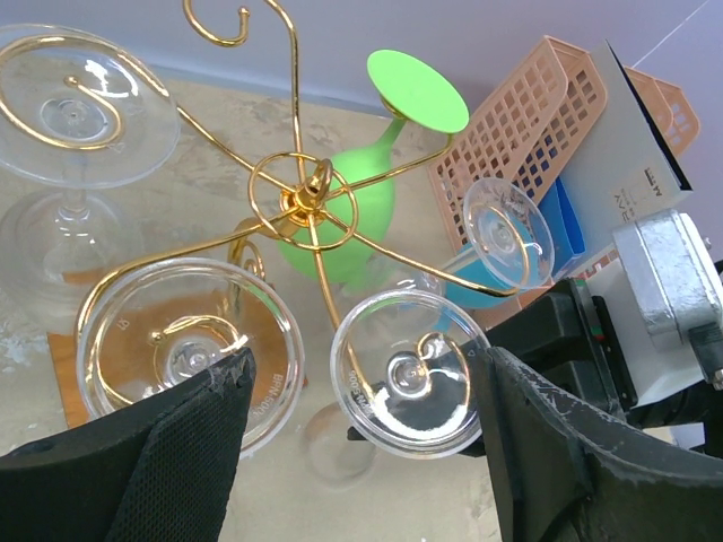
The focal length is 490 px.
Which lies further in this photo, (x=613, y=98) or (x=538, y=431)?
(x=613, y=98)

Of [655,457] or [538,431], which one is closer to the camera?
[655,457]

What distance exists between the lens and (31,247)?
47.9 cm

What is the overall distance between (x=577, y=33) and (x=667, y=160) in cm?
37.0

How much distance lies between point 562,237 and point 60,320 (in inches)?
22.99

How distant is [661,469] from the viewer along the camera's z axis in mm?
59

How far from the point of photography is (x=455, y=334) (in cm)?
21.4

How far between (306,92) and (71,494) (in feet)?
2.430

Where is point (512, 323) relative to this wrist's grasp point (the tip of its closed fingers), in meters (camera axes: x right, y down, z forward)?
(0.064, -0.003, 0.067)

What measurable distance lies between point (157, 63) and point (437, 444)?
638mm

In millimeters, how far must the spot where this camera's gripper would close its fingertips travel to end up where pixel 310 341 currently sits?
425

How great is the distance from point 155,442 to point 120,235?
1.581 feet

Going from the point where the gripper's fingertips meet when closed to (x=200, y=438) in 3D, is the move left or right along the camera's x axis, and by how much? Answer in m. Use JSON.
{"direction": "left", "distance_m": 0.040}

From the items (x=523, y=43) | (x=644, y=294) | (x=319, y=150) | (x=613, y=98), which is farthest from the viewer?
(x=523, y=43)

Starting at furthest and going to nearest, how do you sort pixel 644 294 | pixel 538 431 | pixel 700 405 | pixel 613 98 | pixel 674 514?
1. pixel 613 98
2. pixel 700 405
3. pixel 644 294
4. pixel 538 431
5. pixel 674 514

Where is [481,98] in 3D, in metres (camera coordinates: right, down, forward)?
(0.218, -0.311, 0.862)

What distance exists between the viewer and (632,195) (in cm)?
55.8

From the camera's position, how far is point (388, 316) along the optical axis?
20.8 cm

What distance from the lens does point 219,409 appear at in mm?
120

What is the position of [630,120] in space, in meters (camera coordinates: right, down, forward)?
(0.322, -0.180, 0.554)

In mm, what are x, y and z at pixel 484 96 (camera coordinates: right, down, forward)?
(222, -314, 859)

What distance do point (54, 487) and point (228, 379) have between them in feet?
0.203

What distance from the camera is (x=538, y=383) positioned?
0.362 feet

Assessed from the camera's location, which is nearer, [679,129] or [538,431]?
[538,431]

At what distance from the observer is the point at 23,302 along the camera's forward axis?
0.458 m

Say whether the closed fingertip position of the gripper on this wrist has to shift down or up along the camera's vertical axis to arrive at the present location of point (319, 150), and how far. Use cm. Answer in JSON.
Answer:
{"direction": "up", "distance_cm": 19.8}

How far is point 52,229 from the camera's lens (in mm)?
491
